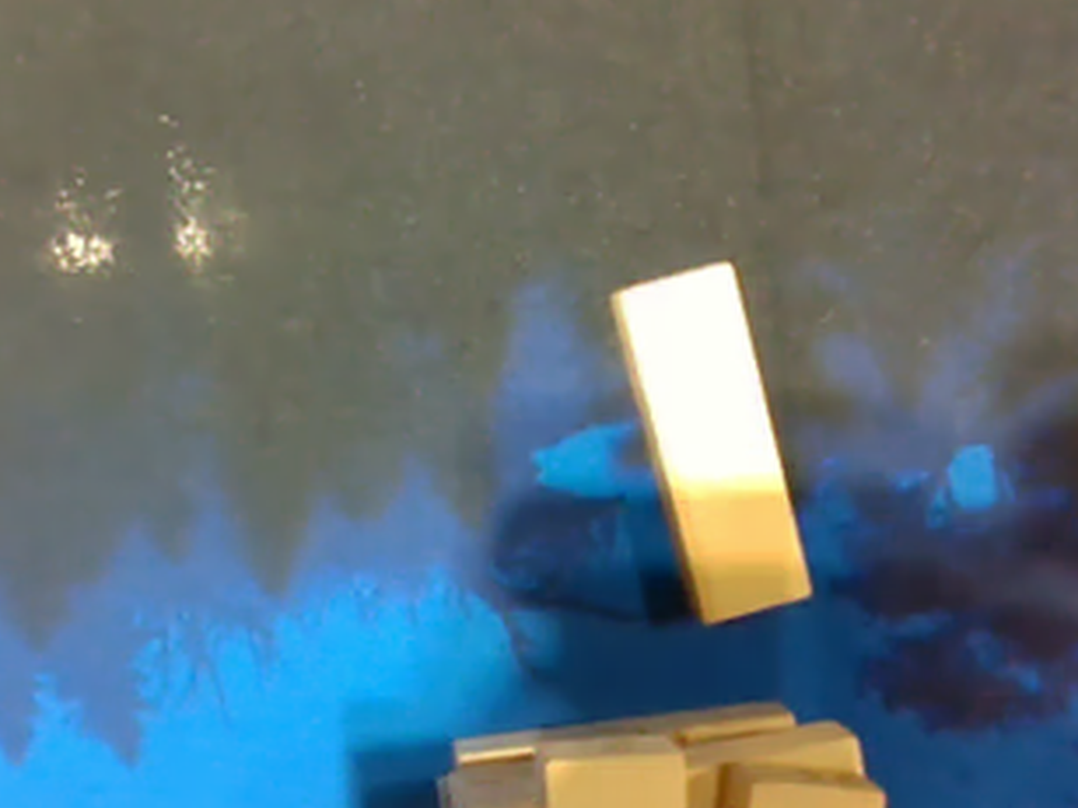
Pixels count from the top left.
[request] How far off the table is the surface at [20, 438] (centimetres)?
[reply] about 0.0 cm
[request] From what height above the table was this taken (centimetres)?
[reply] about 35.1 cm
